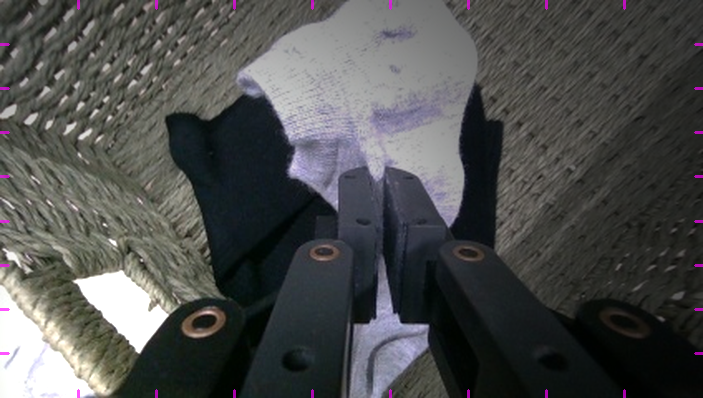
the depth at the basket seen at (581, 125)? Seen from the camera, the basket seen at (581, 125) lies at a depth of 7.9 inches.
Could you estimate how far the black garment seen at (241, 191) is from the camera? The black garment seen at (241, 191) appears at a camera distance of 7.5 inches.
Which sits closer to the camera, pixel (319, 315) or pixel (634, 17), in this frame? In this photo, of pixel (319, 315) and pixel (634, 17), the one closer to the camera is pixel (319, 315).
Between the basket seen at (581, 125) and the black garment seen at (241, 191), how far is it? Taking depth into account, the black garment seen at (241, 191) and the basket seen at (581, 125) are 7.6 inches apart.
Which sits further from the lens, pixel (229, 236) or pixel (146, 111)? Ranking pixel (146, 111) and pixel (229, 236) by depth, the farther comes out as pixel (146, 111).
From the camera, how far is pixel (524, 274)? In camera coordinates, pixel (524, 274) has a depth of 7.8 inches.
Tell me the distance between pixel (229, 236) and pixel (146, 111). The direct distance between pixel (229, 236) and pixel (146, 111) works out to 3.9 inches.
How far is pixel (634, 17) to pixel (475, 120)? As the crow flies, pixel (634, 17) to pixel (475, 120) is 4.6 inches.
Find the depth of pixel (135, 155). In camera coordinates, pixel (135, 155) has a depth of 8.4 inches.
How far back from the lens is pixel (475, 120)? From the lens, pixel (475, 120) is about 7.3 inches away.
